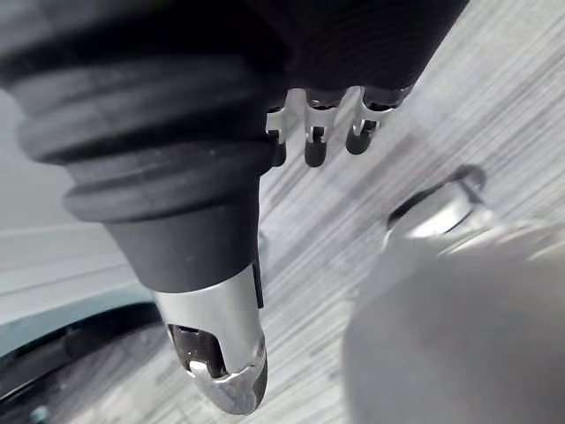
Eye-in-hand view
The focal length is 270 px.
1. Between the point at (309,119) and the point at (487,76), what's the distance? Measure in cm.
50.6cm
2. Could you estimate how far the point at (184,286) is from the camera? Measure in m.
0.066m
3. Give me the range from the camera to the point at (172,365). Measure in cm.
89.7cm
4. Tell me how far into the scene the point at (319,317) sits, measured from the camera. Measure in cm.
64.3cm
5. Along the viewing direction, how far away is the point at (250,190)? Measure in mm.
64mm
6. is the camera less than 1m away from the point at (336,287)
yes
